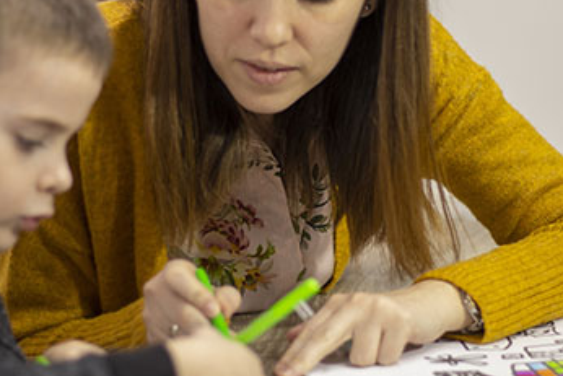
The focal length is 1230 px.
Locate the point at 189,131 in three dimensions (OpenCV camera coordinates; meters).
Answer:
(-0.09, -0.06, 1.21)

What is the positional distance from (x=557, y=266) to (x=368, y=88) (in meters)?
0.26

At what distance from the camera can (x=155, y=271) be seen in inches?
47.8

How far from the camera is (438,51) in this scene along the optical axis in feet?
4.48

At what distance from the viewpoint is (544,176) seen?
1.35m

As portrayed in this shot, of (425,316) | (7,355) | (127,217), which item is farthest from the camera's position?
(127,217)

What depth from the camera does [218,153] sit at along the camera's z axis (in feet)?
4.08

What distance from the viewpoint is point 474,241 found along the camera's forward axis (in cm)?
159

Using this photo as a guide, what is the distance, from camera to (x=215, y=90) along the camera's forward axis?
4.07 feet

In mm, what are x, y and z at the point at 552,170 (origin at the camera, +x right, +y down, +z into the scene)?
(300, -20, 1361)

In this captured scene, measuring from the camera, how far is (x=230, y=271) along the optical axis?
129 centimetres

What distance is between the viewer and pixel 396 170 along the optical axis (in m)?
1.26

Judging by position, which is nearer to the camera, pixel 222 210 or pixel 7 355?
pixel 7 355

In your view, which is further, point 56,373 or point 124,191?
point 124,191

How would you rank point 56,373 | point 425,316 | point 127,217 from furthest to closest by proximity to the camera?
point 127,217, point 425,316, point 56,373

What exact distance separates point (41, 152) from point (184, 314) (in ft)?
0.69

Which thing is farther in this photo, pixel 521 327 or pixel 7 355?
pixel 521 327

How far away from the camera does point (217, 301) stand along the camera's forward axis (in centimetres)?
94

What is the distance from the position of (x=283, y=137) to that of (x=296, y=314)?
211mm

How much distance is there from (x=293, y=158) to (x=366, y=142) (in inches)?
3.4

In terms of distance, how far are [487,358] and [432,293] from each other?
9 centimetres

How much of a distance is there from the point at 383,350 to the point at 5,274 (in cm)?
39

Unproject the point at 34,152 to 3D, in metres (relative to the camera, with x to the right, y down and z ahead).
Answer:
(-0.16, -0.02, 0.80)
